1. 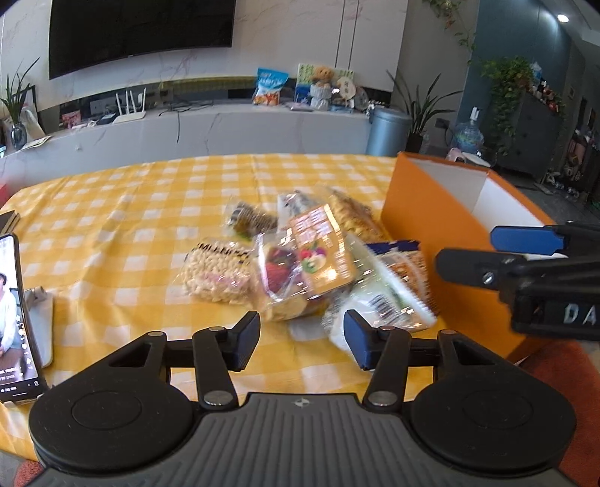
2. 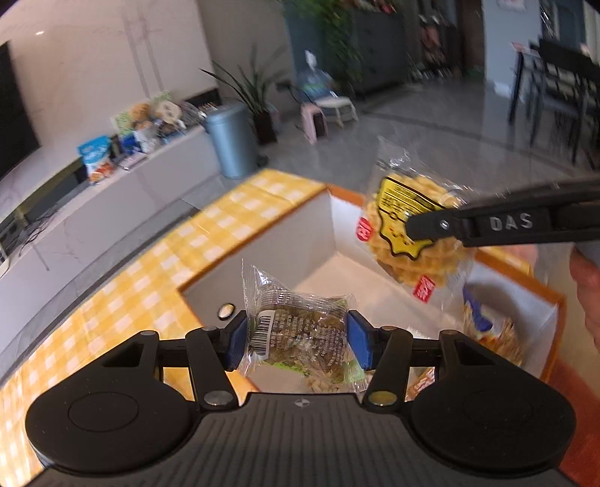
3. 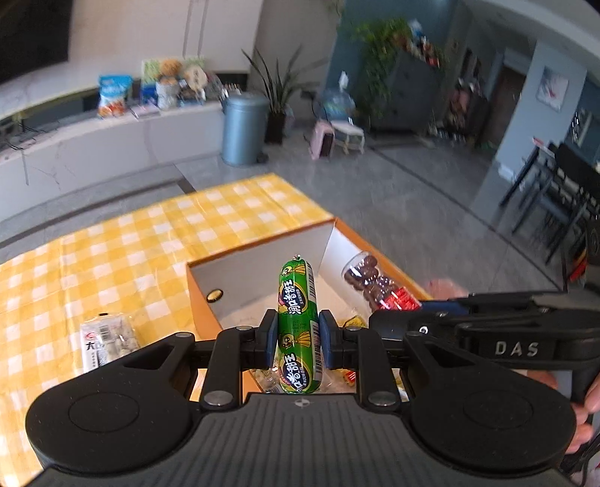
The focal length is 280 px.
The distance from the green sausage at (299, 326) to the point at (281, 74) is 79 inches.
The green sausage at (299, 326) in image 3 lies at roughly 5 inches from the camera.
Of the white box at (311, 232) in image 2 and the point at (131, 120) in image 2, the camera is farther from the point at (131, 120) in image 2.
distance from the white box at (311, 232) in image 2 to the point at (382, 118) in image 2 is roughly 80 inches
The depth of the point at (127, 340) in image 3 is 10 inches.
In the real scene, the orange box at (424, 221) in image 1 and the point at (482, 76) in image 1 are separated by 99 inches, point to point.
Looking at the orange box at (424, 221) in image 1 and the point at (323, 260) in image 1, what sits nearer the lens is the point at (323, 260) in image 1.
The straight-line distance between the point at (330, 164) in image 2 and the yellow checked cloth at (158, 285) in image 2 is 51 inches.
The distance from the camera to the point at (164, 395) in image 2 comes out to 2 inches.
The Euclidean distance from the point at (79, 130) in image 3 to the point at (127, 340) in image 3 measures 54 inches.
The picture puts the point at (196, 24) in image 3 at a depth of 45 inches.
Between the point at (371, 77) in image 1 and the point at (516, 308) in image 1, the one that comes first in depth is the point at (516, 308) in image 1.
